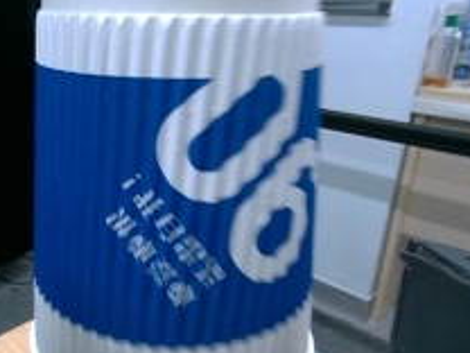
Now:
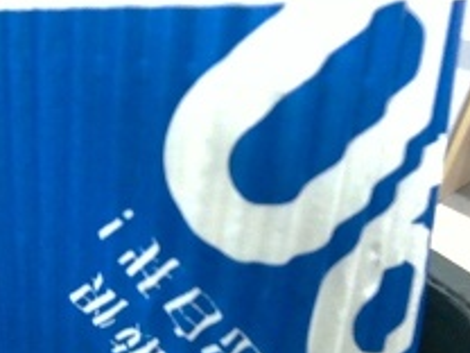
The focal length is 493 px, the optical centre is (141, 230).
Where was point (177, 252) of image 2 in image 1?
moved
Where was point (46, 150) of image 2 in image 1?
moved
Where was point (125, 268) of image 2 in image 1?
moved
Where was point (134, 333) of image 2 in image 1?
moved
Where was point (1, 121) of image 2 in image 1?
moved
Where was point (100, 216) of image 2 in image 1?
moved
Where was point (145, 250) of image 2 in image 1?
moved
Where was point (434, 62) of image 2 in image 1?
moved
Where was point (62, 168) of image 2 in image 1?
moved
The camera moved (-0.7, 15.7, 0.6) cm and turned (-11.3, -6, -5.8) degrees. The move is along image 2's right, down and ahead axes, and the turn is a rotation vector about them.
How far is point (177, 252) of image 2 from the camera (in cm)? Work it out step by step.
In image 1: it moved, so can't triangulate
Depth by eye ≈ 5.1 cm
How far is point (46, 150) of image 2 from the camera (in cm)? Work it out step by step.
In image 1: it moved, so can't triangulate
Depth by eye ≈ 5.2 cm
